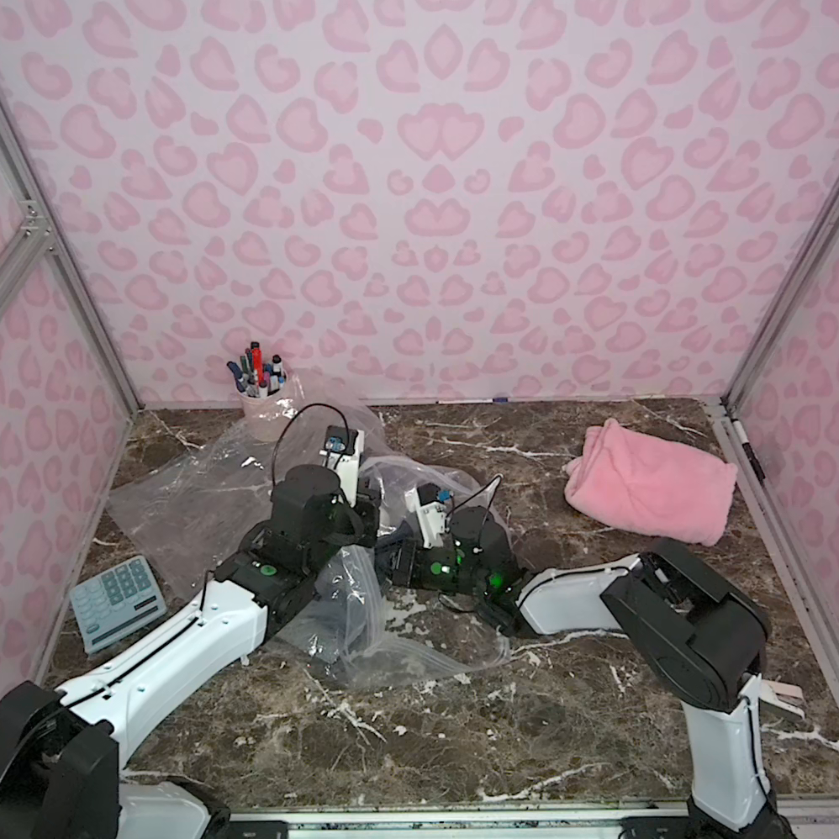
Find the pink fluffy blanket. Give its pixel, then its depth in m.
(635, 482), 1.062 m
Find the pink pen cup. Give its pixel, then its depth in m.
(267, 417), 1.093 m
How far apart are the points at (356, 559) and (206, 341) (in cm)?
58.1
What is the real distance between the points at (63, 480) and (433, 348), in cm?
68.3
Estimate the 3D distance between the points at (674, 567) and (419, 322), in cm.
69.4
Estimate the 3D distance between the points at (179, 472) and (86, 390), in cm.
22.6
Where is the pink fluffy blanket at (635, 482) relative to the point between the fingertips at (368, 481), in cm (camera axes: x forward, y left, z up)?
22.1, -44.0, -1.0
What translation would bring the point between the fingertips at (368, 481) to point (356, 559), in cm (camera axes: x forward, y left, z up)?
-3.8, 1.4, -9.8
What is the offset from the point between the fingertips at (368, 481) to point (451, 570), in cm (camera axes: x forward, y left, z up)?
-2.0, -10.9, -11.6
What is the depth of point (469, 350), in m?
1.19
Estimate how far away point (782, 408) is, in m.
1.14
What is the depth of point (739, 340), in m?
1.17
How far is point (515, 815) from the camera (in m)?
0.79
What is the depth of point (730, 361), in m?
1.21
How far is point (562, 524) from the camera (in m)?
1.06
